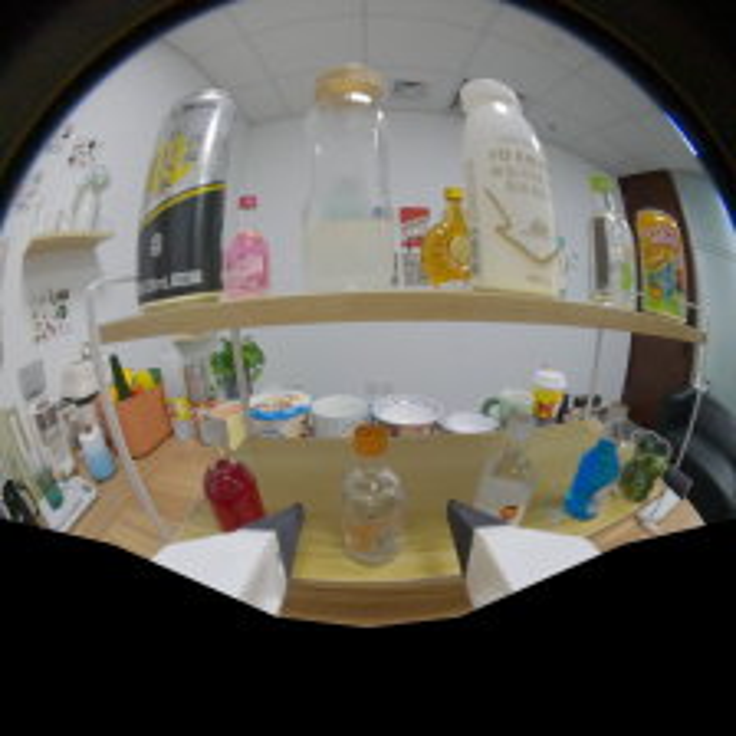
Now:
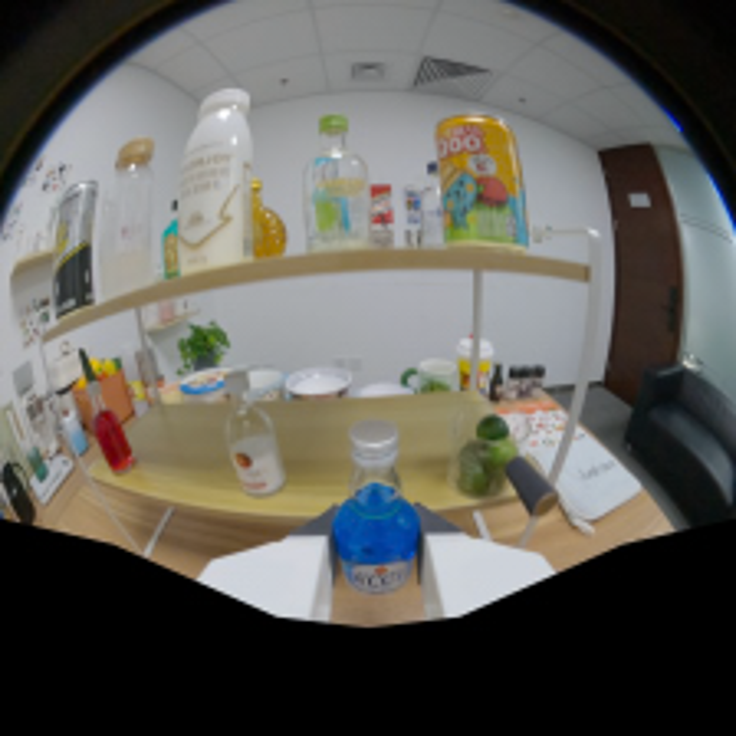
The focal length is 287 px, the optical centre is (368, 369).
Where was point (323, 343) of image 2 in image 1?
[355, 365]
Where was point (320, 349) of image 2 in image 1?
[351, 372]
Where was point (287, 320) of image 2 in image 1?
[319, 340]
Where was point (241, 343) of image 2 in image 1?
[269, 361]
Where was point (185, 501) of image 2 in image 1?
[405, 575]
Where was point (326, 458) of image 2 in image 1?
hidden
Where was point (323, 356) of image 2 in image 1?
[354, 379]
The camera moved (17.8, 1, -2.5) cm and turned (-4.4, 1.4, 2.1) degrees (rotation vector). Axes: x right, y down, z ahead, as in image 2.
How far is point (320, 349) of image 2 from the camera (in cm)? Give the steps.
Same point in image 1: (351, 372)
Lens distortion: small
Without the rotation = (351, 372) rotated by (4.4, -1.4, -2.1) degrees = (344, 351)
Parallax in x = 344 - 320 = 24 px
Pixels from centre = 344 - 368 = -24 px
Depth = (focal length × move right - pixels from centre × move ahead) / parallax = (287 × 17.8 - (-24) × (-2.5)) / 24 = (5108.6 - 60) / 24 = 5048.6 / 24 = 210.4 cm
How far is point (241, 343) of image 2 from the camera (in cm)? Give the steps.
Same point in image 1: (269, 361)
Lens distortion: too large to triangulate
Depth by eye ≈ 202.0 cm
